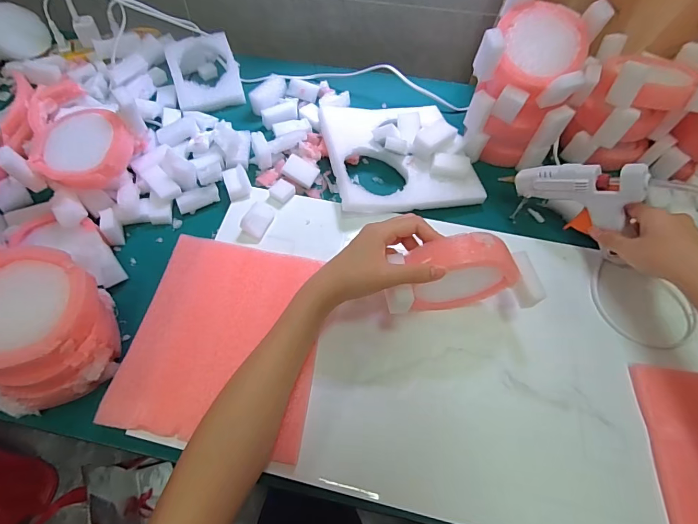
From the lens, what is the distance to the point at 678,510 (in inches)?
12.82

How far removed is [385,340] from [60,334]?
0.277 meters

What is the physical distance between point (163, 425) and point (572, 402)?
0.364 meters

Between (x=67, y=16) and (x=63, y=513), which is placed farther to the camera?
(x=63, y=513)

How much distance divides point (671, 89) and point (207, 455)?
615 millimetres

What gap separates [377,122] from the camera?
21.25 inches

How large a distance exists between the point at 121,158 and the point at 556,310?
492 mm

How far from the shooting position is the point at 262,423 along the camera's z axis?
30.0 centimetres

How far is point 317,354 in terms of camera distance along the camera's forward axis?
0.374 meters

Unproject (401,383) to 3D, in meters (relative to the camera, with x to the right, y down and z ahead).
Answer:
(0.049, 0.115, 0.379)

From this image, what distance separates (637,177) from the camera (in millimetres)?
389

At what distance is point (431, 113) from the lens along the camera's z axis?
1.894ft

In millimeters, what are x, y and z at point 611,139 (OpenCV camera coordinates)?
(311, -146, 496)

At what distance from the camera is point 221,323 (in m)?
0.376

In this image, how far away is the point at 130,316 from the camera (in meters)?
0.401

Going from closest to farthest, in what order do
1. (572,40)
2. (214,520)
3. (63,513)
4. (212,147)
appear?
(214,520) < (572,40) < (212,147) < (63,513)

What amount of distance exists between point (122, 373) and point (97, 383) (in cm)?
2.6

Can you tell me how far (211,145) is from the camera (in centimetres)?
50.7

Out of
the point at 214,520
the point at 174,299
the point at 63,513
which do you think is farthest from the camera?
the point at 63,513

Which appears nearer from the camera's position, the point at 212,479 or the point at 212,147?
the point at 212,479

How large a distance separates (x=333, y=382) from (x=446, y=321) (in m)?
0.132

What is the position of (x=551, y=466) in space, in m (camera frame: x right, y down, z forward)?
(0.173, 0.176, 0.354)
